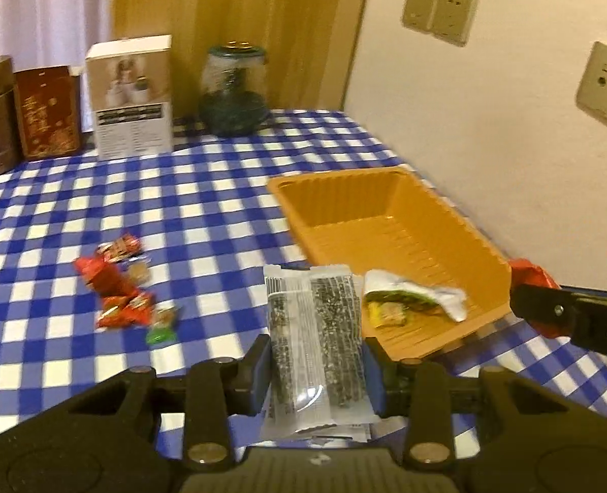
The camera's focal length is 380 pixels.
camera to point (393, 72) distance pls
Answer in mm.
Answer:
Estimated at 672 mm.
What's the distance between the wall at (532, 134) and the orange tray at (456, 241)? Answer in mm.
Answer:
190 mm
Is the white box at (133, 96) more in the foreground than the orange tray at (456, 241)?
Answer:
No
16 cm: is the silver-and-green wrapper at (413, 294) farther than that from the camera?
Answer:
Yes
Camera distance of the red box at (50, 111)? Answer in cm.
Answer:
Estimated at 49.9 cm.
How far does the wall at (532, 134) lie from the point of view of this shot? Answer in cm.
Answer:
Around 43.0 cm.
